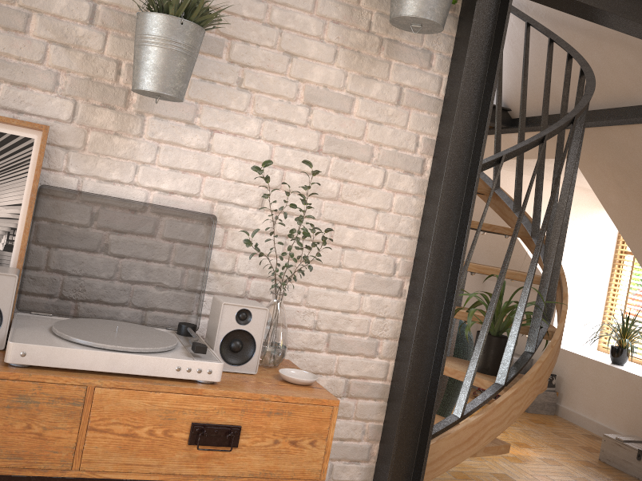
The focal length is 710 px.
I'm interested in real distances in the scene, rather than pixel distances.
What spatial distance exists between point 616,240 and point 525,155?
7.30 ft

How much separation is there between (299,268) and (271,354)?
0.33 meters

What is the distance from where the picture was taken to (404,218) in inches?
95.0

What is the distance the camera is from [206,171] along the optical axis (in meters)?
2.15

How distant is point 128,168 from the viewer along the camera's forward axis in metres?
2.07

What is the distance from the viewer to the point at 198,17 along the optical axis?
185 cm

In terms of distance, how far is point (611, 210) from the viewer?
17.2ft

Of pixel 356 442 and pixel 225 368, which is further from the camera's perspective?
pixel 356 442

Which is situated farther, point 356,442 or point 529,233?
point 529,233

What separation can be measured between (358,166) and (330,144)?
12 cm

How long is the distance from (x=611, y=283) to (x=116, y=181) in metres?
6.27

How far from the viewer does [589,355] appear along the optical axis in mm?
6718

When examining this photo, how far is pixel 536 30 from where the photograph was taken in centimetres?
444

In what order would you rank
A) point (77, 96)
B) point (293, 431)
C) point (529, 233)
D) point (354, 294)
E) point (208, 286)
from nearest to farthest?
point (293, 431) < point (77, 96) < point (208, 286) < point (354, 294) < point (529, 233)

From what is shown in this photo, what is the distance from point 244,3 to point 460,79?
75cm

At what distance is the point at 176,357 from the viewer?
1.77 m

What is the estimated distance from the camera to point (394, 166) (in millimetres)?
2380

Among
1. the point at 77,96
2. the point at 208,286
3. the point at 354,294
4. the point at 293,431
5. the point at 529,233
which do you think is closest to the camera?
the point at 293,431

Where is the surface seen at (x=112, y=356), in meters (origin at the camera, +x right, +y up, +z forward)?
(-0.50, -0.28, 1.70)

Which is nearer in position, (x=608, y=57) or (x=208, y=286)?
(x=208, y=286)

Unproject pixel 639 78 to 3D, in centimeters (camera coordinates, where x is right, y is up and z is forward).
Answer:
(184, 94, 405)

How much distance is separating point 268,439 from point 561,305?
2.06 m

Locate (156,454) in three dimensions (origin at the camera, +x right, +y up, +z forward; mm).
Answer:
(-394, -513, 1721)
